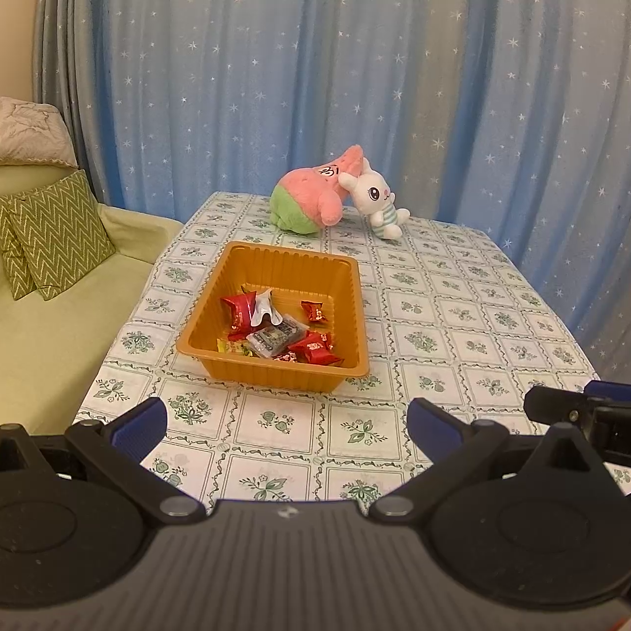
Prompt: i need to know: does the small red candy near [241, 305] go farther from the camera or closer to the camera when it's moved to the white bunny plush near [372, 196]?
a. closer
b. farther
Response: b.

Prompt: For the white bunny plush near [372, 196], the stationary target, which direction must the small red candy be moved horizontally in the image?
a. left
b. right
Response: b.

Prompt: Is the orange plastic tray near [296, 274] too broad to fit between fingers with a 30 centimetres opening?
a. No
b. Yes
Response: a.

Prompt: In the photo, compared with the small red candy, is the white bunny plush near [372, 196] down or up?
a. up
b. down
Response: a.

